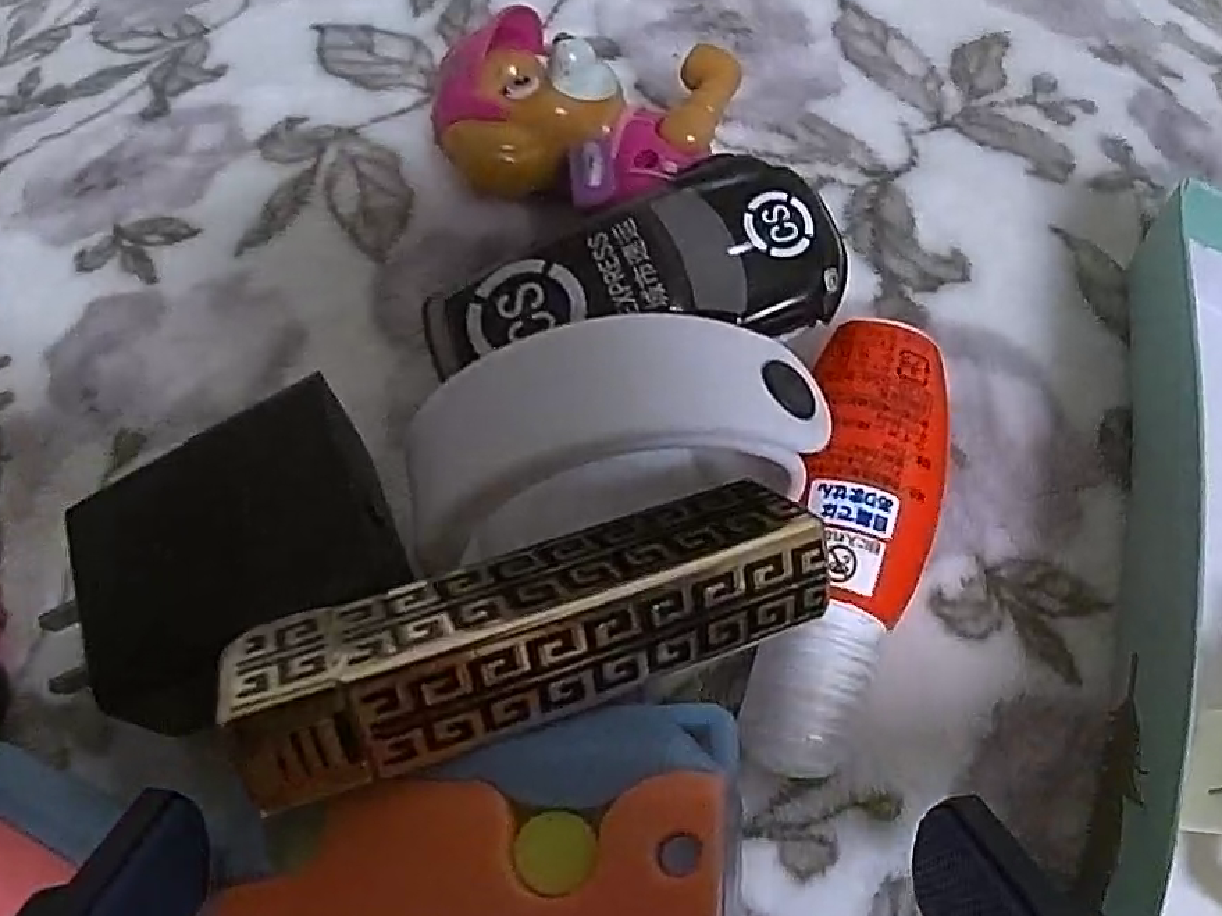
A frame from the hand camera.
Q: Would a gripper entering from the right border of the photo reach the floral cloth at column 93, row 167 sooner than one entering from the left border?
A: no
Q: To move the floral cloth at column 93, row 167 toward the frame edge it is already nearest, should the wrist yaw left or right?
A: right
